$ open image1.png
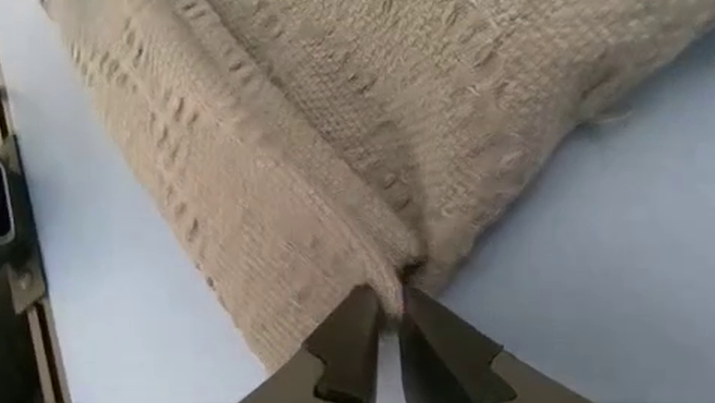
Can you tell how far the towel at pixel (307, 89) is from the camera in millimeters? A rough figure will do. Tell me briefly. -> Around 139 mm.
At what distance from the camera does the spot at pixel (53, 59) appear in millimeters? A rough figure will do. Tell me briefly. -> 238 mm.
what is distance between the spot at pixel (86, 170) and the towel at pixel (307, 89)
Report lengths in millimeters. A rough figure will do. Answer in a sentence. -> The distance is about 133 mm.
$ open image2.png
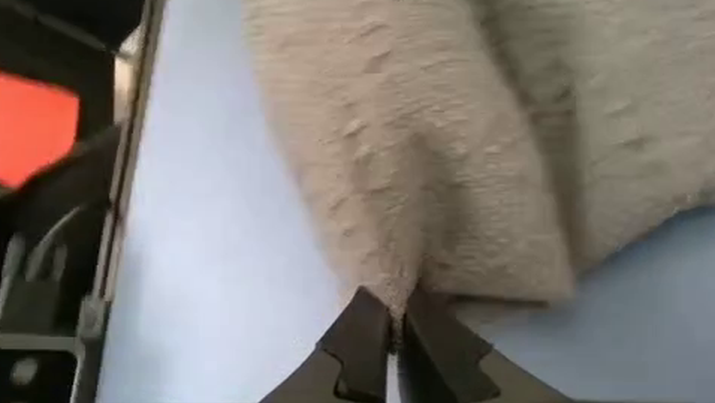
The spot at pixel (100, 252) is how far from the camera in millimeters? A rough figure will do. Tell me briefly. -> Looks like 225 mm.
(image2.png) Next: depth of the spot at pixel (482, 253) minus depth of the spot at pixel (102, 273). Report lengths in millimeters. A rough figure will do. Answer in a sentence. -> That's about -117 mm.
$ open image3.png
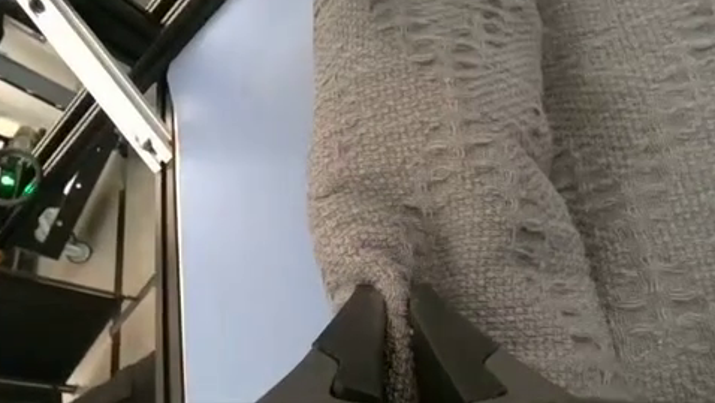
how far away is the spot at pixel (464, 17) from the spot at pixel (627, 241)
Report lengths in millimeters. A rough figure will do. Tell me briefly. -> About 70 mm, straight-line.
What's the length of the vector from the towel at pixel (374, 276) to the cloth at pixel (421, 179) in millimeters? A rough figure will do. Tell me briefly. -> Best guess: 25 mm.
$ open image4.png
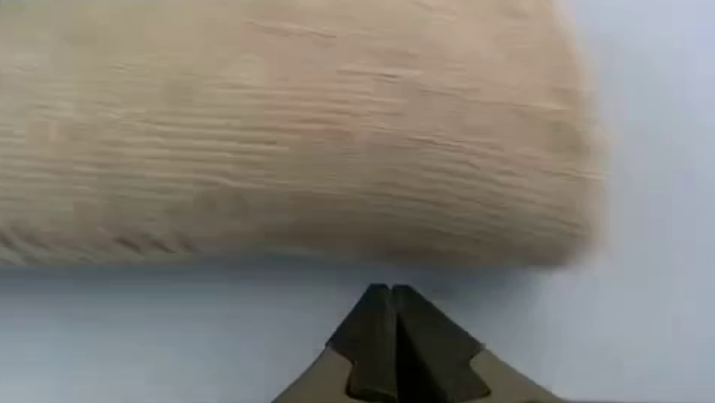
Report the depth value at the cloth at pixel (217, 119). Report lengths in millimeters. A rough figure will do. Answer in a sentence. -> The cloth at pixel (217, 119) sits about 97 mm away.
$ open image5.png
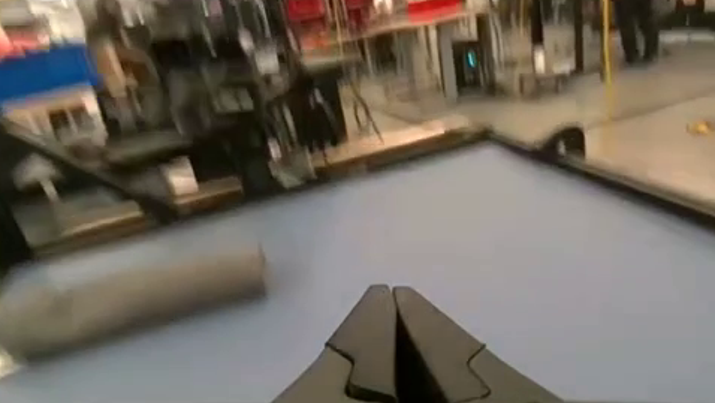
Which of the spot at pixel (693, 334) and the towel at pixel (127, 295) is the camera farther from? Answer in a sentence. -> My answer is the towel at pixel (127, 295).
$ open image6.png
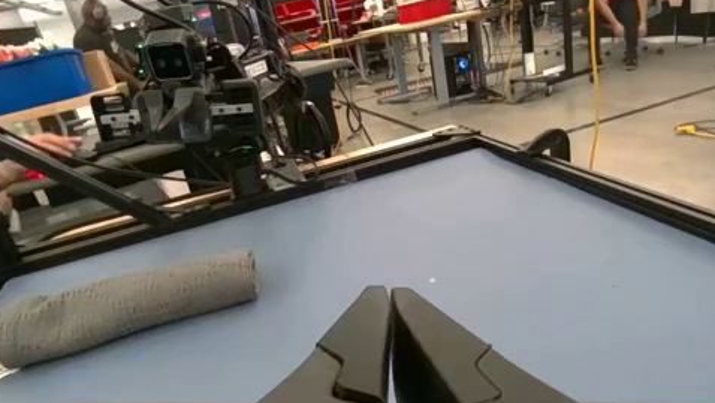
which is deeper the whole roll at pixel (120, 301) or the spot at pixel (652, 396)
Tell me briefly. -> the whole roll at pixel (120, 301)
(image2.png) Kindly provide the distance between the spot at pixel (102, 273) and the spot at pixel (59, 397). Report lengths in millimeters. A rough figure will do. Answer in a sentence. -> I get 56 mm.
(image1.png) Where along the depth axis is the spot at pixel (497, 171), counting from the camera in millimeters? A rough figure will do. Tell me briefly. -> Roughly 109 mm.
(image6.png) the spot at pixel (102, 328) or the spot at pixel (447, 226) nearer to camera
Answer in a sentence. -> The spot at pixel (102, 328) is closest.
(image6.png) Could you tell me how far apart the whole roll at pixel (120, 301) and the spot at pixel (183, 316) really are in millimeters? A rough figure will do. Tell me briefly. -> Best guess: 56 mm.
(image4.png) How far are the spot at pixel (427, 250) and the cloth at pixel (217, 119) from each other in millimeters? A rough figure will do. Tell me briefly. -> Somewhere around 50 mm.
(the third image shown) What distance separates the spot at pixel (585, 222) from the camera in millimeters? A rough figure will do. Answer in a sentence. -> I'd say 129 mm.
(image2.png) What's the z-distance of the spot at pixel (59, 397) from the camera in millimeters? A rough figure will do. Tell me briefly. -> Looks like 199 mm.
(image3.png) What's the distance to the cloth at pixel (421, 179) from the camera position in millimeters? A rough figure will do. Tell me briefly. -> About 109 mm.
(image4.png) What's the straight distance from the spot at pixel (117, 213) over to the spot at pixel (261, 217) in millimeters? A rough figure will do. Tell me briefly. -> About 29 mm.
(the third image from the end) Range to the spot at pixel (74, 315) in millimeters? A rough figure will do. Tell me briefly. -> About 105 mm.
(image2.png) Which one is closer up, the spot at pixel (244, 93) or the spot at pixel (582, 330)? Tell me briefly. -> Closer: the spot at pixel (582, 330)
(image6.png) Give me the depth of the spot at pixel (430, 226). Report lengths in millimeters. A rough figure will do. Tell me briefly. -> About 558 mm from the camera.
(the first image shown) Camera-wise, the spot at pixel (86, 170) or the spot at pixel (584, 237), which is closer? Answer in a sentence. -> The spot at pixel (584, 237) is in front.
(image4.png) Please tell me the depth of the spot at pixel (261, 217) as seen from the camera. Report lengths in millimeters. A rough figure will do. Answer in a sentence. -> The depth is 98 mm.
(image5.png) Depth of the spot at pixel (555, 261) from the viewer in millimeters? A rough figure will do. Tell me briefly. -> Looks like 428 mm.
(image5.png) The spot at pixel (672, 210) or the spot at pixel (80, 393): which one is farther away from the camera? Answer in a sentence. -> The spot at pixel (672, 210) is further.
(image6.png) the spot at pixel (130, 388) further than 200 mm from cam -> Yes.
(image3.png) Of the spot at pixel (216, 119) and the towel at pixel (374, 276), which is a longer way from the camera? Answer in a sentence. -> The spot at pixel (216, 119) lies farther out.
